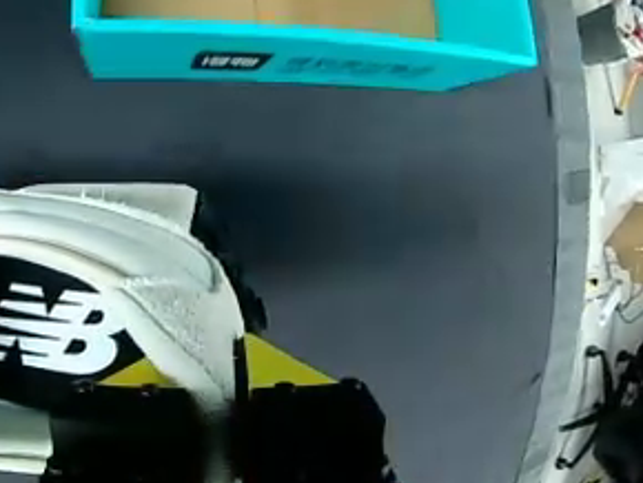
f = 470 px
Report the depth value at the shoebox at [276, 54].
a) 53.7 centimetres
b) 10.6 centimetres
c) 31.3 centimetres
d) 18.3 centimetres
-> c
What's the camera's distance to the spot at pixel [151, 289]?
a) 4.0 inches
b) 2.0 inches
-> a
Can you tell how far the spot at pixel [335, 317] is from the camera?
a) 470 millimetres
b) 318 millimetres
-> a
